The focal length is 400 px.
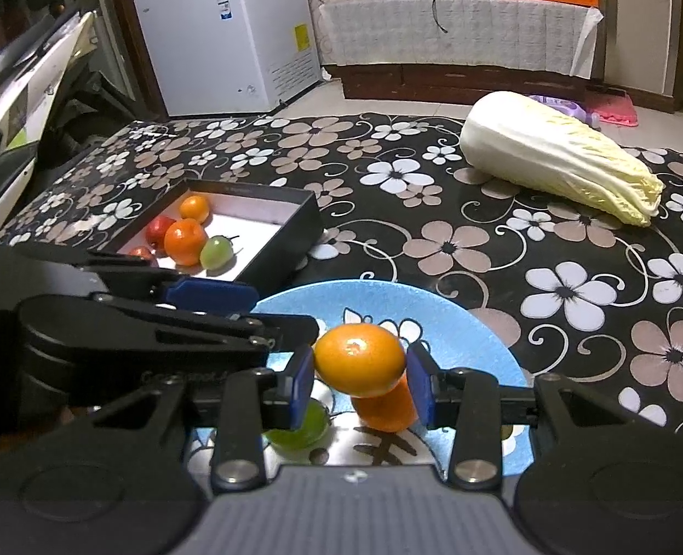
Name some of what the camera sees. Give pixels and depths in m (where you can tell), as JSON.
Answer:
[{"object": "green fruit", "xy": [304, 432]}, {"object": "blue flowered plate", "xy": [466, 340], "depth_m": 0.223}]

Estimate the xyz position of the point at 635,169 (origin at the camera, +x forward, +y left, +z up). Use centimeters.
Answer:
(27.6, -25.4, 9.1)

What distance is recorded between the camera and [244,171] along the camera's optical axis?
0.49m

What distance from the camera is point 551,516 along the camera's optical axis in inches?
1.71

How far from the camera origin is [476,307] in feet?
0.89

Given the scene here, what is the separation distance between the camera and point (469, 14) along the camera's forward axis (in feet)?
4.33

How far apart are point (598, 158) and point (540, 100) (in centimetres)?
137.6

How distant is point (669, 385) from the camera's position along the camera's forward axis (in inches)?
7.46

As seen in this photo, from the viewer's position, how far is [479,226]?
334 millimetres

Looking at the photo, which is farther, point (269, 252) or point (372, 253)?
point (372, 253)

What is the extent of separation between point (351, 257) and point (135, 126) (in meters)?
0.70

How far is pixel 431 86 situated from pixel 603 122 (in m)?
0.79

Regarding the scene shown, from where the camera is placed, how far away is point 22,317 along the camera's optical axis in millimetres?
94

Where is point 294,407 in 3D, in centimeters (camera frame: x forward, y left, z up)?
(9.7, 1.2, -3.2)

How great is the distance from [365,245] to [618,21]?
193.4 centimetres

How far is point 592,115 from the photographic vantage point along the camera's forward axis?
132.7 cm

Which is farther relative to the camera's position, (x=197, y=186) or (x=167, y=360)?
(x=197, y=186)

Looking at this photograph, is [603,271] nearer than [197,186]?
Yes
